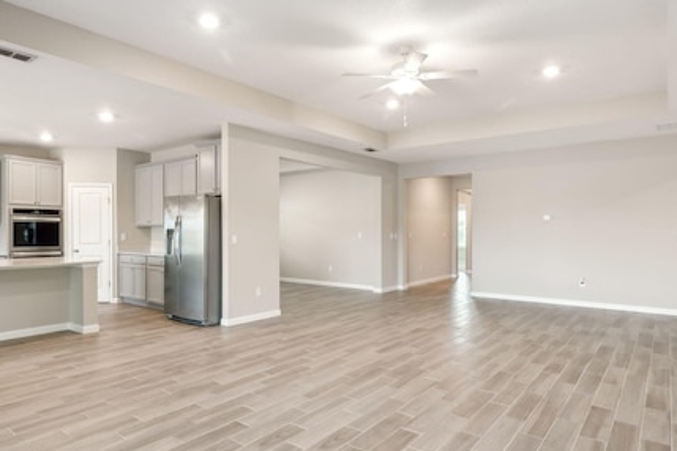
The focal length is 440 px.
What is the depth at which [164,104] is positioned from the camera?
5.02 metres

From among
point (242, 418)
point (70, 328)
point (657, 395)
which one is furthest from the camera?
point (70, 328)

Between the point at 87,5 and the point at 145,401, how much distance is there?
120 inches

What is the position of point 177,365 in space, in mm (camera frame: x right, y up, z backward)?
(-1548, -1342, -4086)

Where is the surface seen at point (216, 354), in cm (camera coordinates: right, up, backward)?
(-127, -135, -448)

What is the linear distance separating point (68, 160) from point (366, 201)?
5700 millimetres

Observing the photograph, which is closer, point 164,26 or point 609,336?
point 164,26

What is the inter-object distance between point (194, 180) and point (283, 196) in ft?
14.0

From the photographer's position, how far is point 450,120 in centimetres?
712

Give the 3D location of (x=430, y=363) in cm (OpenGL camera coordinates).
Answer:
(88, -135, -428)

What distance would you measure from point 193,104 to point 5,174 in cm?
425

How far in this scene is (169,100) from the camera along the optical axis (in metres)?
4.83

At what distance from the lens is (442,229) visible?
11331mm

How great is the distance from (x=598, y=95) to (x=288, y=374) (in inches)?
201

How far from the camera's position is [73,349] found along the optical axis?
4559 millimetres

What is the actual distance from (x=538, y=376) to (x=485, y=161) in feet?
17.4

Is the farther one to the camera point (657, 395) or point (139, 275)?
point (139, 275)

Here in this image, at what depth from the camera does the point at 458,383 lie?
146 inches

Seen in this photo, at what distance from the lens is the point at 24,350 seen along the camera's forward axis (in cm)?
445

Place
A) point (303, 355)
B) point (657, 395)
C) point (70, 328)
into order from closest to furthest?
point (657, 395) → point (303, 355) → point (70, 328)

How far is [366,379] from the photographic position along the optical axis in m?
3.79

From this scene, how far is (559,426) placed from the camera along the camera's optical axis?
9.60 ft

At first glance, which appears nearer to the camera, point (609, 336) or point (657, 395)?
point (657, 395)
